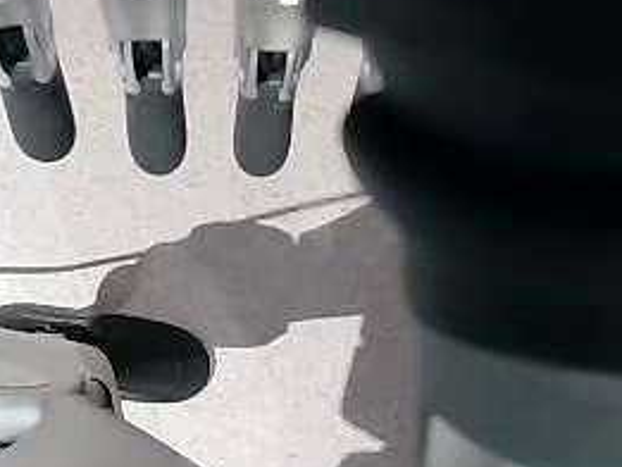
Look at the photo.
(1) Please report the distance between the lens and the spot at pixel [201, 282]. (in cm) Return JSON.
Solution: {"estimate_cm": 65.7}
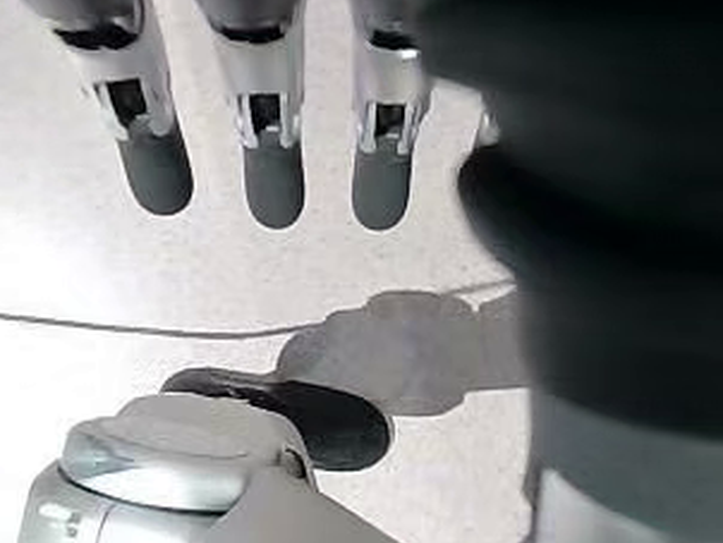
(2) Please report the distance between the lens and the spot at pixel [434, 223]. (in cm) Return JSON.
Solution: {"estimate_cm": 66.9}
